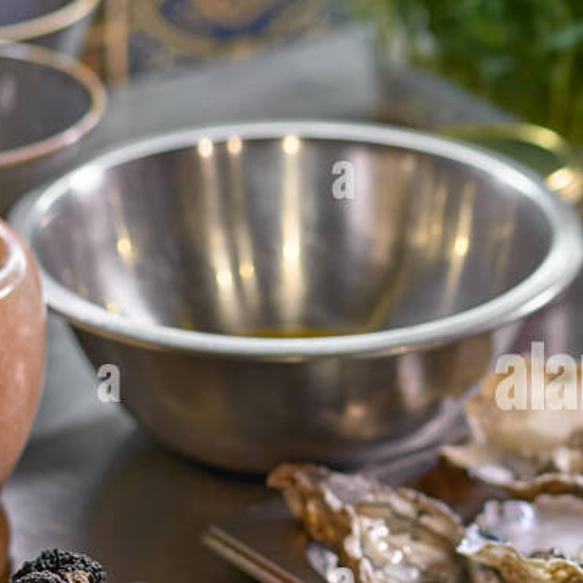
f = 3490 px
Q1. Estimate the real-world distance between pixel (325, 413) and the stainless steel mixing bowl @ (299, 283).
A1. Roughly 0.13 metres in a straight line.

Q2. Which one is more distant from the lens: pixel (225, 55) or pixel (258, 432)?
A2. Pixel (225, 55) is further.

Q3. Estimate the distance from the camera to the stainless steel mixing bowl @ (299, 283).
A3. Maybe 1.39 metres.

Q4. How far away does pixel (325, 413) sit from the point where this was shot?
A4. Depth: 1.28 metres.

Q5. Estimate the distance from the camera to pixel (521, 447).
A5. I'd estimate 1.31 metres.

